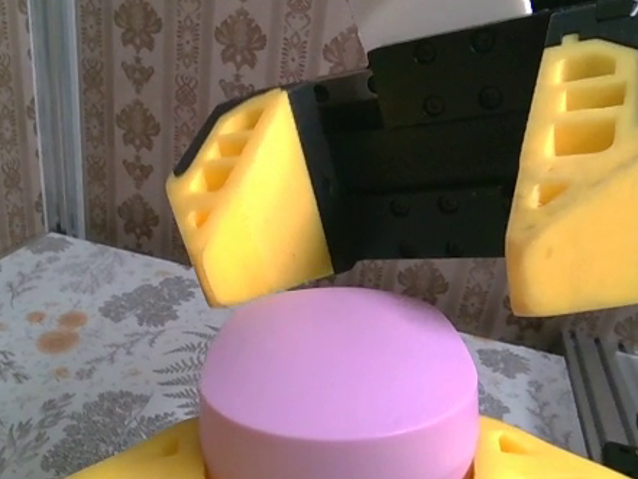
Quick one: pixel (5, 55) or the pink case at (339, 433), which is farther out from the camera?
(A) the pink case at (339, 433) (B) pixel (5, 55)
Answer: B
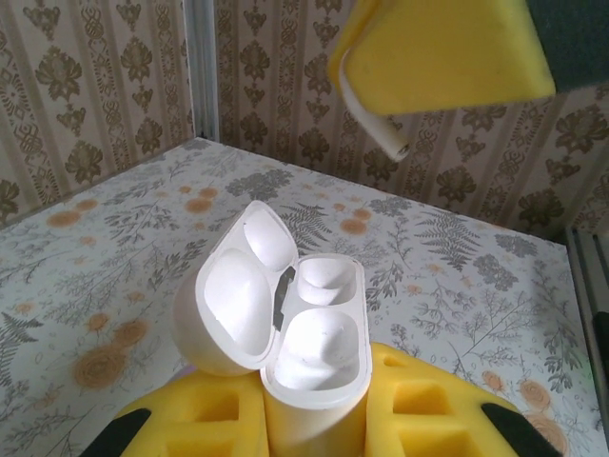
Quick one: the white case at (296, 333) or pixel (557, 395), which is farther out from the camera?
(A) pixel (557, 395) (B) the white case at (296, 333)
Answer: A
